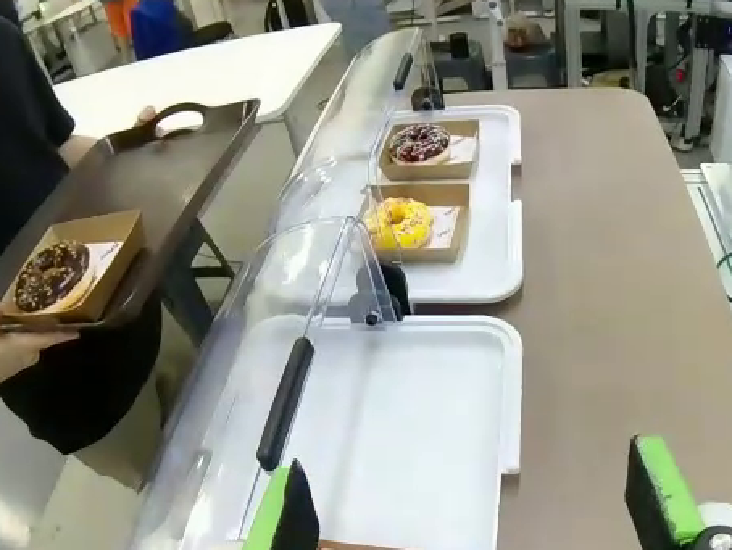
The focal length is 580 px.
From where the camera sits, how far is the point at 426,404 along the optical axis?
21.86 inches

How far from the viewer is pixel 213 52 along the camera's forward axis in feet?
5.315

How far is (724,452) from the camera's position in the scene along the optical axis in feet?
1.473

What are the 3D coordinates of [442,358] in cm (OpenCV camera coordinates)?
(7.8, 8.6, 59.2)

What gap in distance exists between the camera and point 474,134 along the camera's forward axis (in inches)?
34.92

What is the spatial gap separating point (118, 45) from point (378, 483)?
4.050 metres

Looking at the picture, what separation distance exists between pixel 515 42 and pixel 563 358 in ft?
7.182

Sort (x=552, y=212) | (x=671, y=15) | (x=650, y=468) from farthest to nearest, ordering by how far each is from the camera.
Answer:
(x=671, y=15)
(x=552, y=212)
(x=650, y=468)

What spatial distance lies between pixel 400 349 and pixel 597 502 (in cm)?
25.7

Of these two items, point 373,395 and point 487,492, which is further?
point 373,395

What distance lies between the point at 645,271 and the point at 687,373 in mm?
153

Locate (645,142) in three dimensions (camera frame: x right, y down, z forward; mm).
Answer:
(434, -211, 826)

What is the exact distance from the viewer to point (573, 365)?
0.562 metres

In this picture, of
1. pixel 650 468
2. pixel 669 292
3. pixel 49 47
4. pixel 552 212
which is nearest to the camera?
pixel 650 468

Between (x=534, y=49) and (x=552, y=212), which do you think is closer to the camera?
(x=552, y=212)

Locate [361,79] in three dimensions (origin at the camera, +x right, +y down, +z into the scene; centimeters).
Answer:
(-0.8, -24.4, 70.6)

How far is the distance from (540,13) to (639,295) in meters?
2.370

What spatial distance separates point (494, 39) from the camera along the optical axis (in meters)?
1.919

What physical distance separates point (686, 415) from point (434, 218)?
41.0 cm

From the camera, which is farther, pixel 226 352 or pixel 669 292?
pixel 669 292

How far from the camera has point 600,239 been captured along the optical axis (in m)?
0.688

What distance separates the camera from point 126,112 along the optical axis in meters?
1.404

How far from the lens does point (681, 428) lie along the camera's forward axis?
18.88 inches
